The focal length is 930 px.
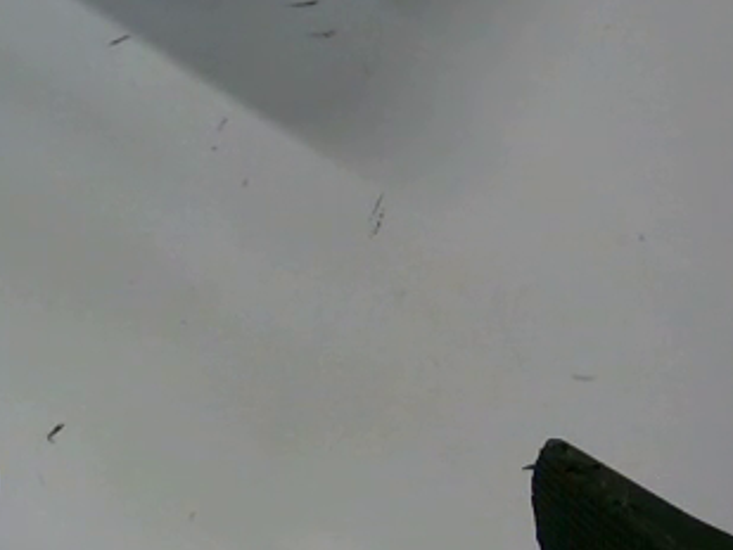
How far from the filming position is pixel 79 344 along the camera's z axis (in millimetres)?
303

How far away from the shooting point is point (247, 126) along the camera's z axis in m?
0.352

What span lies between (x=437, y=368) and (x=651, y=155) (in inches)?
6.63

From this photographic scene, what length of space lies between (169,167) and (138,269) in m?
0.040

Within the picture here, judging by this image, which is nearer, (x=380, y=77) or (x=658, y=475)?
(x=380, y=77)

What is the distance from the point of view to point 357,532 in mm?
343

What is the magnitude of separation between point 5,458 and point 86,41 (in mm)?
147

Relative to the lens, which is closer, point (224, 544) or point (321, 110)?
point (224, 544)

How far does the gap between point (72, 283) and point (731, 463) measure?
0.322m

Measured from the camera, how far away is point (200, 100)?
344 mm

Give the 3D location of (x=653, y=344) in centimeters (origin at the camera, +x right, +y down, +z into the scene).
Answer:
(13.2, 3.3, 44.1)

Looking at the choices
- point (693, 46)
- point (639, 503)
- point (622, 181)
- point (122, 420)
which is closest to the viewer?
point (639, 503)

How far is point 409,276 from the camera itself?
377mm

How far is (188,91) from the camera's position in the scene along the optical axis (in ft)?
1.123

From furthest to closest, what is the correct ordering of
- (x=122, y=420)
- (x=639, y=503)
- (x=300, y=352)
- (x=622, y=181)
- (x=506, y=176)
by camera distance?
(x=622, y=181)
(x=506, y=176)
(x=300, y=352)
(x=122, y=420)
(x=639, y=503)

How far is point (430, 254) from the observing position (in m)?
0.385

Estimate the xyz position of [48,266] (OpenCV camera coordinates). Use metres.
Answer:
(-0.106, -0.003, 0.303)

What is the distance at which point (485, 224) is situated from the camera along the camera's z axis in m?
0.402

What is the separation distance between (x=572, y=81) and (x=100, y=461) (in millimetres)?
278

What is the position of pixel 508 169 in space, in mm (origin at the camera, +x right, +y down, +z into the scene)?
(61, -45, 415)

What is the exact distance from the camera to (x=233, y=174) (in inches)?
13.59

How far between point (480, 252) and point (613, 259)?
76mm

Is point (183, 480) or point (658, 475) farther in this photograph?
point (658, 475)
